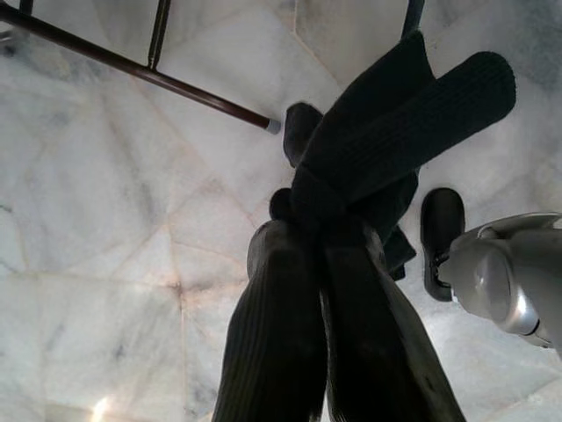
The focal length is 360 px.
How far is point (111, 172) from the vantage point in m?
0.753

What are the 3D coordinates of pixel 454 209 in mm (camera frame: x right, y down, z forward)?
(281, 1, 574)

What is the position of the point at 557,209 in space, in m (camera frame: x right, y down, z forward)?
(0.449, 0.001, 0.572)

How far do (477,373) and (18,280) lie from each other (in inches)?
40.28

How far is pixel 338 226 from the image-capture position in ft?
0.264

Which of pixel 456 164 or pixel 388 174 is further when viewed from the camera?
pixel 456 164

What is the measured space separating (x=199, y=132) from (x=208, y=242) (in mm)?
218

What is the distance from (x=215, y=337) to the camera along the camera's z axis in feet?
2.393

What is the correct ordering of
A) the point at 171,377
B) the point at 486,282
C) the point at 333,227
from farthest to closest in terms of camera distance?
the point at 171,377 > the point at 486,282 > the point at 333,227

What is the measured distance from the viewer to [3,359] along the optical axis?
2.925ft

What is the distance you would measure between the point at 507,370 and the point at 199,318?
0.579 metres

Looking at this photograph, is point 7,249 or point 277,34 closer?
point 277,34

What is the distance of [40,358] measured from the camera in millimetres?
861

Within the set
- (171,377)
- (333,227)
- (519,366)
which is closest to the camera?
(333,227)

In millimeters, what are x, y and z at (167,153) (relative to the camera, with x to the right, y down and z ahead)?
(-234, -113, 715)

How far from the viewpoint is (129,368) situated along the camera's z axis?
0.793m

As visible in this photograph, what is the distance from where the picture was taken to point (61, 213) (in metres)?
0.805

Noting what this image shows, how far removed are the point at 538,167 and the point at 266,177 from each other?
0.460 meters

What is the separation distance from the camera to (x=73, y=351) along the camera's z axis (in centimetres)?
83.4

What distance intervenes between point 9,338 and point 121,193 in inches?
20.17

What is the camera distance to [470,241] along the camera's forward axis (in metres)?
0.342

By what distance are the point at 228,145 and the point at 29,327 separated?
0.688m

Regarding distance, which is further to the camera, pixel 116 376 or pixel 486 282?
pixel 116 376
